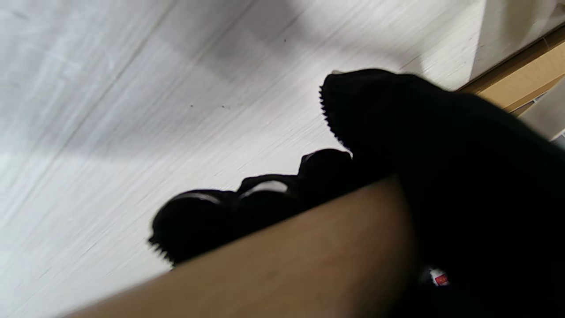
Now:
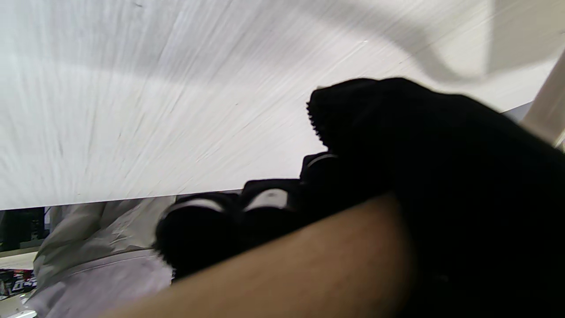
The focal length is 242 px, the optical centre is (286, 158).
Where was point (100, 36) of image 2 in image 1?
[7, 231]
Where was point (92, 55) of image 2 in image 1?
out of view
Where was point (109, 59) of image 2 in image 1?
[11, 239]
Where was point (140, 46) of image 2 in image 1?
[43, 226]
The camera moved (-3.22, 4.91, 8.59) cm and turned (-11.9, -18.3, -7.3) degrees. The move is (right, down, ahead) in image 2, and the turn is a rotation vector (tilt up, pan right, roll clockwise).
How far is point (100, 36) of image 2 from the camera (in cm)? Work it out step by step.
Same point in image 1: (7, 231)
Lens distortion: too large to triangulate
Depth ~ 11.6 cm
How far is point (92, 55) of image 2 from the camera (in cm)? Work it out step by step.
Same point in image 1: out of view, so can't triangulate
Depth ~ 12.6 cm
